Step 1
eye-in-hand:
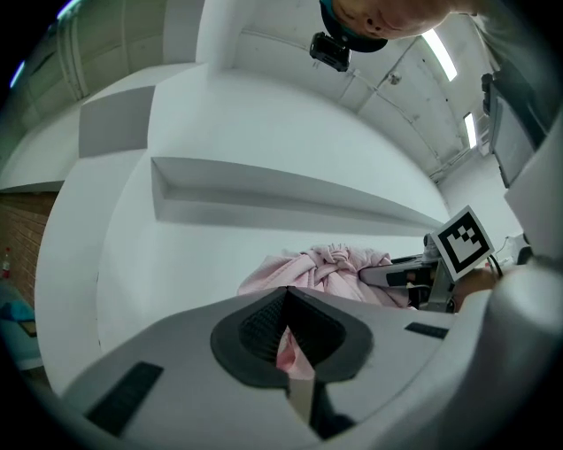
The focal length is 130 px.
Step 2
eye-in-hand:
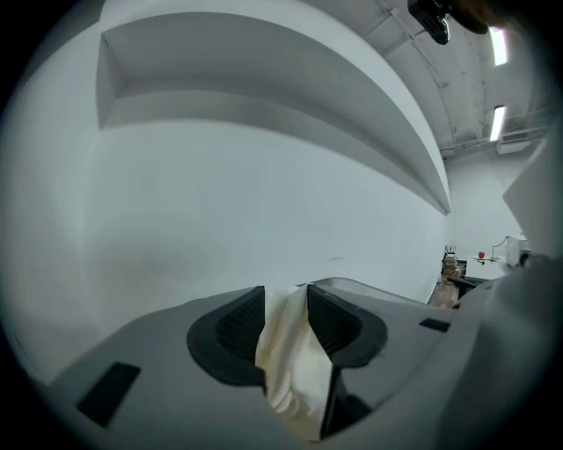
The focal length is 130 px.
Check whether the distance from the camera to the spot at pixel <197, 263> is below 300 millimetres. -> yes
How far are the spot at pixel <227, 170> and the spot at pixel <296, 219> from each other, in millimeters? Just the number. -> 161
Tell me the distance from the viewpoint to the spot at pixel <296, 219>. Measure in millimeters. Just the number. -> 270
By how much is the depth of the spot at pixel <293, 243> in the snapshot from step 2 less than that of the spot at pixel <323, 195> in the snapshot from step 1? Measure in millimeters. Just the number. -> 303
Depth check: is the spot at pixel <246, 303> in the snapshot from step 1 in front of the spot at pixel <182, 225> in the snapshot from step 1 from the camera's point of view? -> yes
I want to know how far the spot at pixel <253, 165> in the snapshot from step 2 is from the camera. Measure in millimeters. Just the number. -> 235
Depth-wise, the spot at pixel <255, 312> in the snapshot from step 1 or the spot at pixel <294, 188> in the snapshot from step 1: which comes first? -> spot at pixel <255, 312> in the snapshot from step 1
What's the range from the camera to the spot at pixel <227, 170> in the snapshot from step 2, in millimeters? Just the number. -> 216
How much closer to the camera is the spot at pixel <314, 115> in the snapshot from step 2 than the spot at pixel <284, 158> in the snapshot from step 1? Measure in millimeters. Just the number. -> 144
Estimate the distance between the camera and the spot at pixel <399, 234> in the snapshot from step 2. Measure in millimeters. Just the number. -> 492
